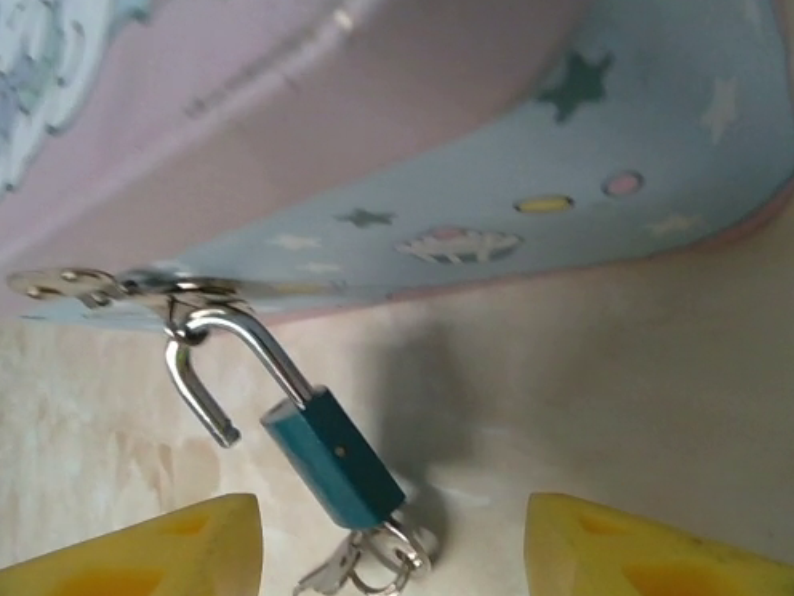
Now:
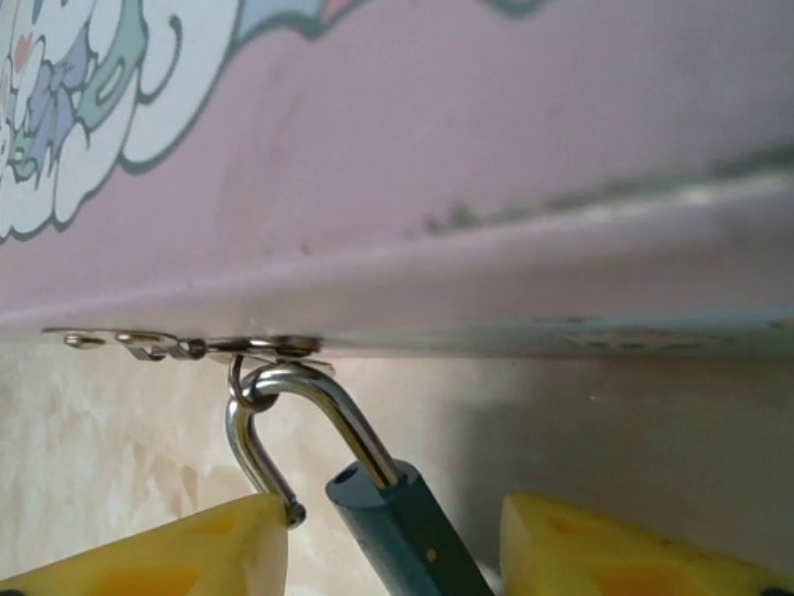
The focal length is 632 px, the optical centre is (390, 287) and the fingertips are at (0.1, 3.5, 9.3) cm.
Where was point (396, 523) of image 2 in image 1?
[308, 427]
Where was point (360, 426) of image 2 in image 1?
[278, 355]
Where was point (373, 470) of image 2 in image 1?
[292, 391]
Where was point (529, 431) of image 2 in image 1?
[431, 361]
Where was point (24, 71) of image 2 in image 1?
out of view
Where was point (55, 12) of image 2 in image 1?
[2, 32]
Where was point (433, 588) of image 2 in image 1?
[343, 480]
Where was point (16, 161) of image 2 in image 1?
out of view
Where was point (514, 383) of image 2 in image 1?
[419, 323]
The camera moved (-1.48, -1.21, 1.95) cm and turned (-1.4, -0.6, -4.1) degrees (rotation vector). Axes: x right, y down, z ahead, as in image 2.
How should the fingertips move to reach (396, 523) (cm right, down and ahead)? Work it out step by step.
In image 1: (308, 427)
Lens distortion: small
Without the rotation = (308, 427) rotated by (1.4, 0.6, 4.1) degrees = (306, 405)
Shift in y = 405 - 523 = -118 px
Pixels from centre = 405 - 287 = 118 px
Depth = (focal length * move down - pixels from centre * move ahead) / shift = (632 * (-1.21) - 118 * 1.95) / (-118) = (-764.72 - 230.1) / (-118) = -994.82 / (-118) = 8.4 cm
Right of the camera = (x - centre x) * depth / focal length = (396 - 390) * 8.4 / 632 = 0.1 cm
Down from the camera = (y - centre y) * depth / focal length = (523 - 287) * 8.4 / 632 = 3.1 cm
Offset = (right, down, depth) - fingertips = (0.1, 3.1, 8.4) - (0.1, 3.5, 9.3) = (0.0, -0.4, -0.9) cm
Between the fingers? yes
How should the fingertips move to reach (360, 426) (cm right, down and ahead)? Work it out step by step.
In image 1: (278, 355)
Lens distortion: small
Without the rotation = (278, 355) rotated by (1.4, 0.6, 4.1) degrees = (281, 331)
Shift in y = 331 - 426 = -95 px
Pixels from centre = 331 - 287 = 44 px
Depth = (focal length * move down - pixels from centre * move ahead) / shift = (632 * (-1.21) - 44 * 1.95) / (-95) = (-764.72 - 85.8) / (-95) = -850.52 / (-95) = 9.0 cm
Right of the camera = (x - centre x) * depth / focal length = (360 - 390) * 9.0 / 632 = -0.4 cm
Down from the camera = (y - centre y) * depth / focal length = (426 - 287) * 9.0 / 632 = 2.0 cm
Offset = (right, down, depth) - fingertips = (-0.4, 2.0, 9.0) - (0.1, 3.5, 9.3) = (-0.5, -1.5, -0.3) cm
Between the fingers? maybe
